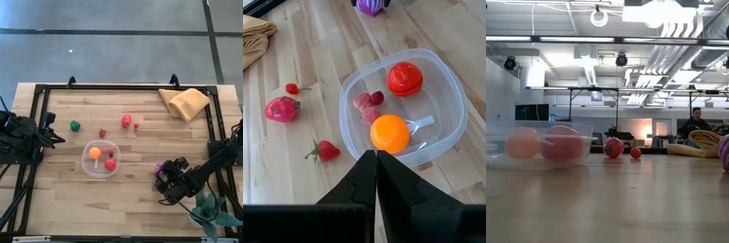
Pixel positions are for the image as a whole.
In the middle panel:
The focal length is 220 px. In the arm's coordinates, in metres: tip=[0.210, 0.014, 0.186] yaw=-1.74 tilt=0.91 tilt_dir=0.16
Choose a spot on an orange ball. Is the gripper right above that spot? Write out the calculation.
Orange ball: pixel (389, 132)
Spot straight below the gripper: (429, 208)
Error right in the image ≈ -0.032 m
Error up in the image ≈ 0.090 m
Image right, in the arm's axes = (cos(yaw), sin(yaw)) = (cos(-1.74), sin(-1.74)) = (-0.168, -0.986)
Image up, in the arm's axes = (-sin(yaw), cos(yaw)) = (0.986, -0.168)
Move = error right × image right + error up × image up = -0.032 × (-0.168, -0.986) + 0.090 × (0.986, -0.168) = (0.094, 0.016) m
Goal = tip + move = (0.210, 0.014) + (0.094, 0.016) = (0.304, 0.030) m
Distance to move = √(0.094² + 0.016²) = 0.095 m
Lined up (within 0.02 m)? 0.095 ≥ 0.02, so no
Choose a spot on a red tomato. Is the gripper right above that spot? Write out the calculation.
Red tomato: pixel (404, 77)
Spot straight below the gripper: (429, 208)
Error right in the image ≈ -0.003 m
Error up in the image ≈ 0.168 m
Image right, in the arm's axes = (cos(yaw), sin(yaw)) = (cos(-1.74), sin(-1.74)) = (-0.168, -0.986)
Image up, in the arm's axes = (-sin(yaw), cos(yaw)) = (0.986, -0.168)
Move = error right × image right + error up × image up = -0.003 × (-0.168, -0.986) + 0.168 × (0.986, -0.168) = (0.166, -0.025) m
Goal = tip + move = (0.210, 0.014) + (0.166, -0.025) = (0.376, -0.011) m
Distance to move = √(0.166² + (-0.025)²) = 0.168 m
Lined up (within 0.02 m)? 0.168 ≥ 0.02, so no
